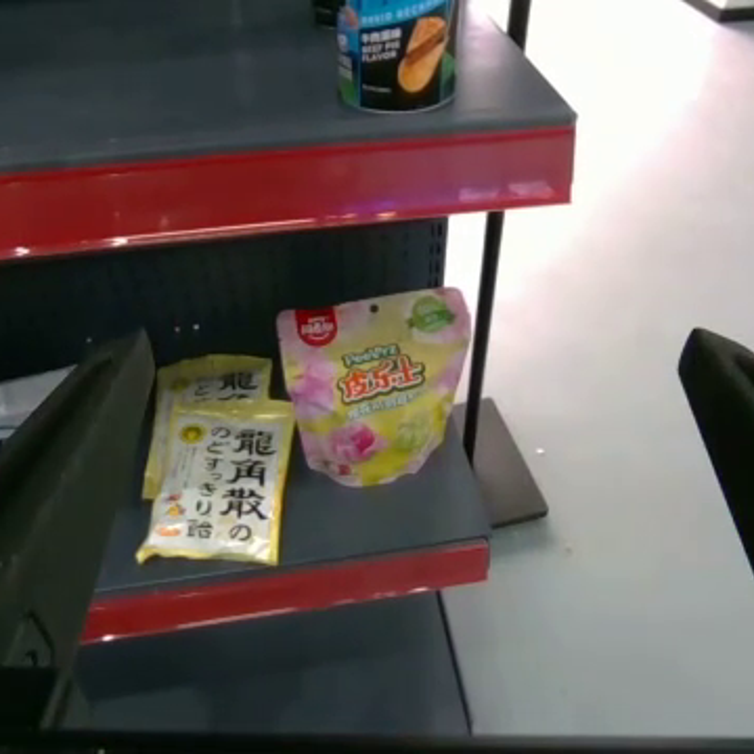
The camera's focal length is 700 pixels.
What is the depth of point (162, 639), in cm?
102.6
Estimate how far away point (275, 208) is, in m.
0.35
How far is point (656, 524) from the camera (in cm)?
128.2
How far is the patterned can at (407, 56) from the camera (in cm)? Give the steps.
Physical size ≈ 6.0 cm
Edge pixels: (340, 56), (455, 56)
Apparent size = 455 − 340 = 115 px
Distance = focal length × physical size / apparent size = 700 × 6.0 / 115 = 36.5 cm
